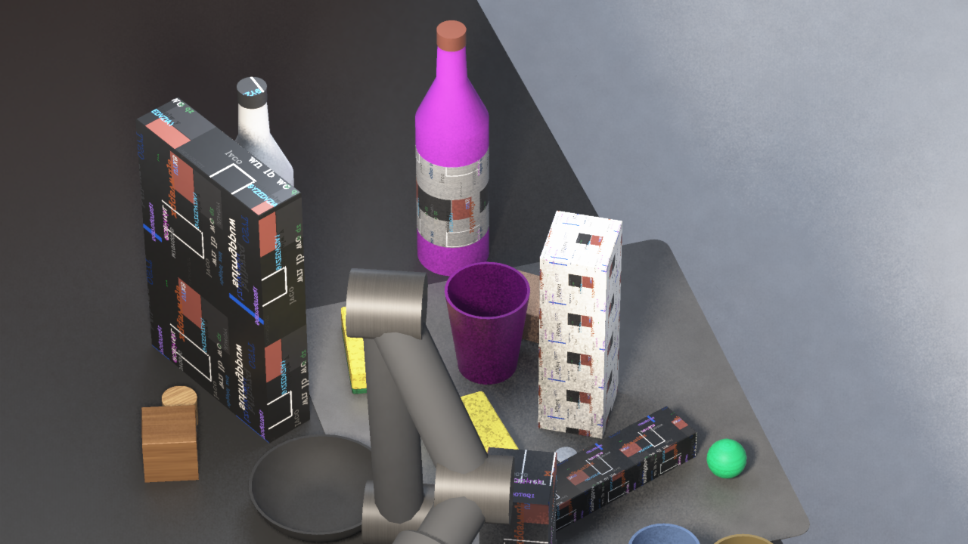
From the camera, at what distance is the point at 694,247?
546.8 centimetres

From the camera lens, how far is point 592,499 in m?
4.199

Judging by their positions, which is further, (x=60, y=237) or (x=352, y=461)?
(x=60, y=237)

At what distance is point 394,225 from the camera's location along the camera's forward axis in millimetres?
4539

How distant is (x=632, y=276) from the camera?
4.475 metres

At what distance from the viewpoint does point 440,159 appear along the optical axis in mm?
4374

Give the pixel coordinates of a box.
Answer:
(224, 268)

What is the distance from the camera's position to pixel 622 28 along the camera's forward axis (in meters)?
5.806

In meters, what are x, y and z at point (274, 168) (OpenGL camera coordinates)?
(-0.211, 0.104, -4.283)

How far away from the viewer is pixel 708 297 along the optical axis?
5396mm

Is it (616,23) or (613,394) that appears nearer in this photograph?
(613,394)

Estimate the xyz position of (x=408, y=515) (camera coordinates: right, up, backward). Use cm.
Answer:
(-7.0, -22.5, -393.0)

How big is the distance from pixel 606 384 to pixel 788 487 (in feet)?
0.683

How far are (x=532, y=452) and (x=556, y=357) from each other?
0.276 m

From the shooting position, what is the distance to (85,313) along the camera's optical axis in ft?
14.549

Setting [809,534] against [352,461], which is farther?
[809,534]

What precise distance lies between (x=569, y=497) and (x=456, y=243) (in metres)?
0.386

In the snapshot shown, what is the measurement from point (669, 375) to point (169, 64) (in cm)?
74.4

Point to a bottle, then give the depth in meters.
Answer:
(452, 162), 4.374 meters
